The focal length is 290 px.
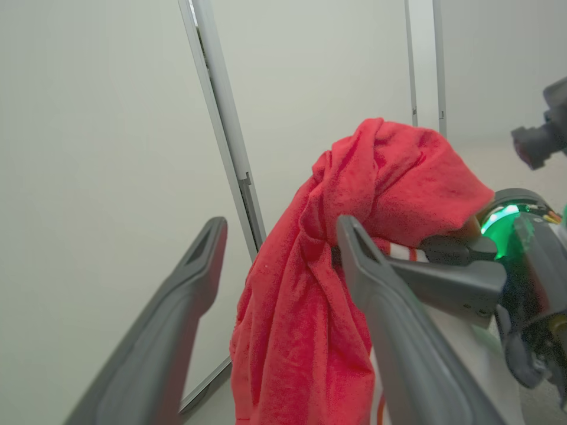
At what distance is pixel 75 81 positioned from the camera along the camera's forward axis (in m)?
0.46

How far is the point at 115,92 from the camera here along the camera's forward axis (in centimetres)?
50.7

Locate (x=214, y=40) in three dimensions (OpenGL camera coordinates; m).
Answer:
(-0.153, 0.380, -0.624)

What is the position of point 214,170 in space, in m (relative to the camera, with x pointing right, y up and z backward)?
(-0.159, 0.099, -0.674)

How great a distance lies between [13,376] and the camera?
0.46m

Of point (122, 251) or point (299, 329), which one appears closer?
point (299, 329)

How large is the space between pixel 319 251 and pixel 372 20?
1.21m

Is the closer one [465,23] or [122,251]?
[122,251]

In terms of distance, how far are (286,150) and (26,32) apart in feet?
1.92

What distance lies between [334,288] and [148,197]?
0.53m

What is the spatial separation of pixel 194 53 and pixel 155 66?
96mm

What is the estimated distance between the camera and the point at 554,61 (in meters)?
0.81

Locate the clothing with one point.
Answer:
(325, 265)

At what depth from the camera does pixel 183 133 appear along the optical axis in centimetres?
60.9

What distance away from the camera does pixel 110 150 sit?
515 mm

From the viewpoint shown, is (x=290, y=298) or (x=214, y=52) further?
(x=214, y=52)

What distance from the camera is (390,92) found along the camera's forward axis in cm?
121.6

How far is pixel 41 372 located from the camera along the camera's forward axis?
48.3cm
